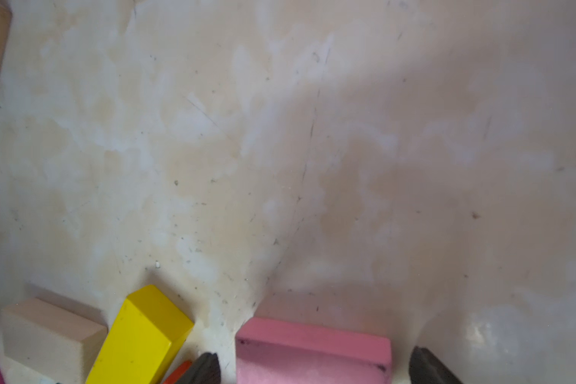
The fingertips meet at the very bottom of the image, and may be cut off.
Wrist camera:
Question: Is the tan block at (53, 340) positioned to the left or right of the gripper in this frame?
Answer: Left!

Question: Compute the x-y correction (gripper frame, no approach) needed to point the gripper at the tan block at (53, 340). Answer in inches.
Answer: Aligning the claw with the tan block at (53, 340) in the gripper's own frame takes 5.5 inches left and 1.1 inches down.

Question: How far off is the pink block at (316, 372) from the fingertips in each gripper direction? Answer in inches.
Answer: 0.0 inches right, 0.3 inches down and 0.1 inches forward to get there.

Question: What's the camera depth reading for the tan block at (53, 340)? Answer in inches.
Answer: It's 5.4 inches away.

